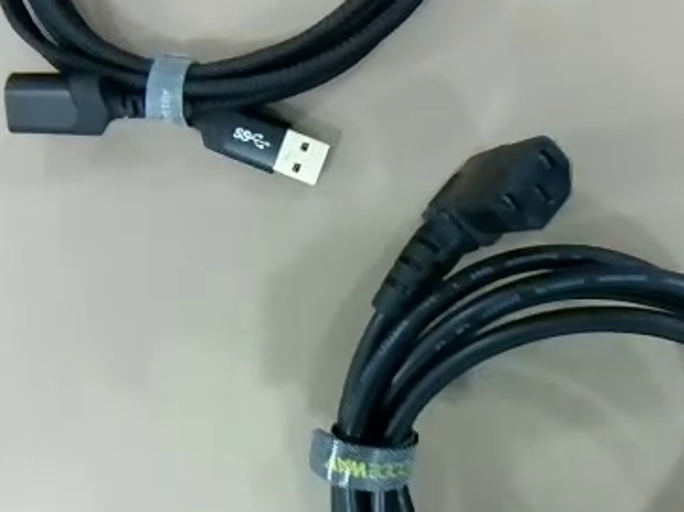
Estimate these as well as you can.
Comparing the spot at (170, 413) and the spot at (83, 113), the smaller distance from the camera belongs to the spot at (83, 113).
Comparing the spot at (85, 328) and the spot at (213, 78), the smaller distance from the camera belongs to the spot at (213, 78).
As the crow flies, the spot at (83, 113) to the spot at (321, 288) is 3 in.
